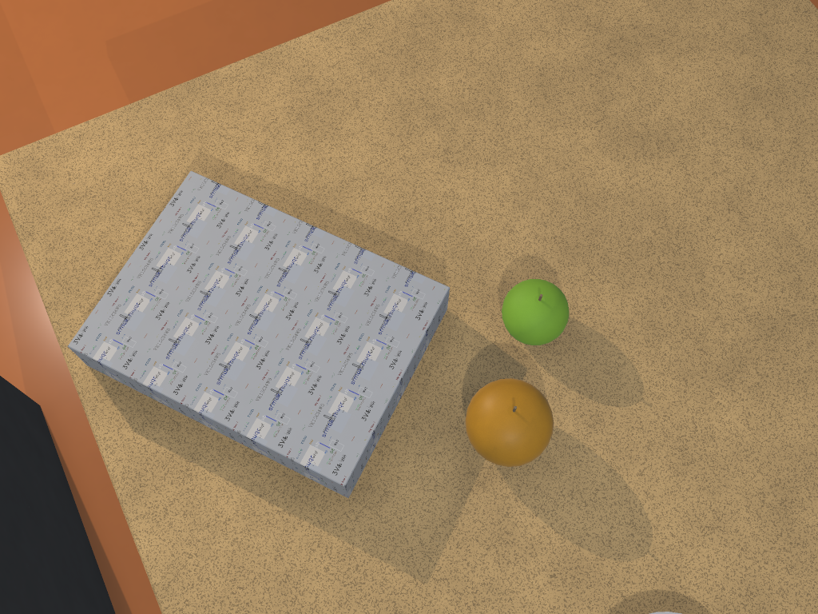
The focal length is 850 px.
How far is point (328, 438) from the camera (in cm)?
75.3
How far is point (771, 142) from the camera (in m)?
0.943
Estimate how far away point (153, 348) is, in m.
0.785
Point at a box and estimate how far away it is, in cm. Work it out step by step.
Pixel: (265, 330)
Endpoints: (131, 256), (401, 394)
Size in pixels = sqrt((401 - 131)^2 + (394 - 256)^2) = 303 px
Real size ≈ 29.2 cm
Distance from the camera = focal length * real size / size in pixels = 850 * 29.2 / 303 = 81.9 cm
